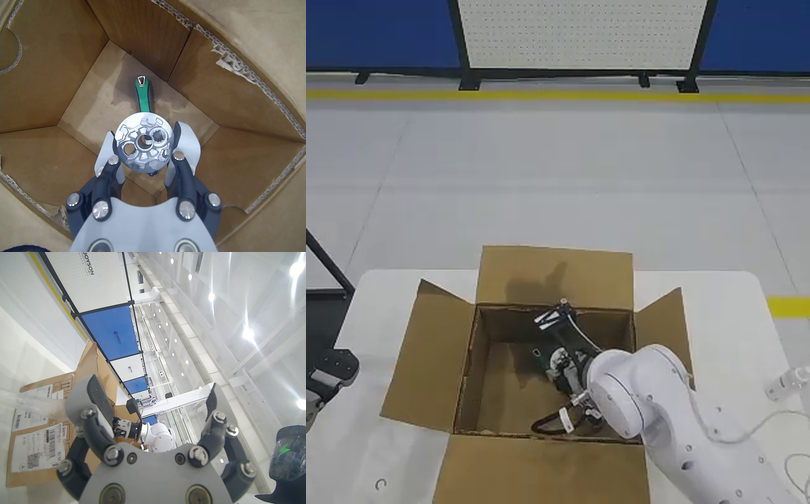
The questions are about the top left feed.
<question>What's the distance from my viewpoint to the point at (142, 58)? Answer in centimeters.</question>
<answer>Roughly 19.8 cm</answer>
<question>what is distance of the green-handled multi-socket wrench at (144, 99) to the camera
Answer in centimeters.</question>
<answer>Roughly 21.5 cm</answer>
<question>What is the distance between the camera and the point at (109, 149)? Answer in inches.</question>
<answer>Roughly 3.9 in</answer>
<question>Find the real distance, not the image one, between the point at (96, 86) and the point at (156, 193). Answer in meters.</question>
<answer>Roughly 0.272 m</answer>
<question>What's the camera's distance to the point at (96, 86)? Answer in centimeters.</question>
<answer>Roughly 24.0 cm</answer>
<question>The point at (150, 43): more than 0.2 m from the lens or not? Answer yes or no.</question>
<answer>No</answer>
